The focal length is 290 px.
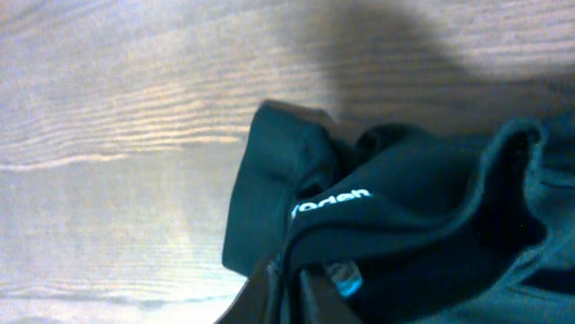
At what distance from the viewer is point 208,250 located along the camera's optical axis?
35.2 centimetres

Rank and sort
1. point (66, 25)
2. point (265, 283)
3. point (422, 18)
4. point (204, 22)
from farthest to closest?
point (66, 25) > point (204, 22) > point (422, 18) > point (265, 283)

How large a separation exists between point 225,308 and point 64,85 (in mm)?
364

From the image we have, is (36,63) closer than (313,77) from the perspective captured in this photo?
No

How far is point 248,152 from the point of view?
1.071 ft

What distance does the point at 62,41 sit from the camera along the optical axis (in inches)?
15.35

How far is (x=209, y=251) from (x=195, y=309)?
7.8 cm

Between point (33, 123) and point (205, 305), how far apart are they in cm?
35.1

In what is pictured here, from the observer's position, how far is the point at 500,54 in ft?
0.879

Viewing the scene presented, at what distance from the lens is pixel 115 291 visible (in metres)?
0.390

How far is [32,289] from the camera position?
42.6 cm

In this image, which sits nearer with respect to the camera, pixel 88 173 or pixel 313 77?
pixel 313 77

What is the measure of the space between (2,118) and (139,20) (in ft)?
0.878

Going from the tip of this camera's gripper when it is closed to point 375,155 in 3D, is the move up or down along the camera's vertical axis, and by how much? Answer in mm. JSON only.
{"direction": "up", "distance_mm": 40}

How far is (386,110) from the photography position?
0.294m

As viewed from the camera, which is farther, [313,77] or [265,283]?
[313,77]

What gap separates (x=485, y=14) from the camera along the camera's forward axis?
0.269 meters

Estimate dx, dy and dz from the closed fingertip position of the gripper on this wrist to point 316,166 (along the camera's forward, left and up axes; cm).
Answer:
(19.8, -2.8, 3.0)

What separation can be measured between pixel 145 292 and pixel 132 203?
11.6 centimetres

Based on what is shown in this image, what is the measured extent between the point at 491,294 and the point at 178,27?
429mm

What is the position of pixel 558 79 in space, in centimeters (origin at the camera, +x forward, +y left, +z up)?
(25.8, -24.0, 7.3)

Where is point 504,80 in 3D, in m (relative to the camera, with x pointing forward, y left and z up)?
(0.268, -0.199, 0.076)

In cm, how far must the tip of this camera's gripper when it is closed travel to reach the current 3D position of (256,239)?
24.1

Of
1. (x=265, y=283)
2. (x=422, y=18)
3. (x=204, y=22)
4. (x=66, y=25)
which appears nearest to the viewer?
(x=265, y=283)

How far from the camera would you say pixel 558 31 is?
0.842 ft

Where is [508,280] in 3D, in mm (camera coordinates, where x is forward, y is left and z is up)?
(253, -192, -104)

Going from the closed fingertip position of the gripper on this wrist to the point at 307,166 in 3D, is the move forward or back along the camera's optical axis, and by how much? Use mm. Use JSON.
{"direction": "forward", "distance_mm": 203}
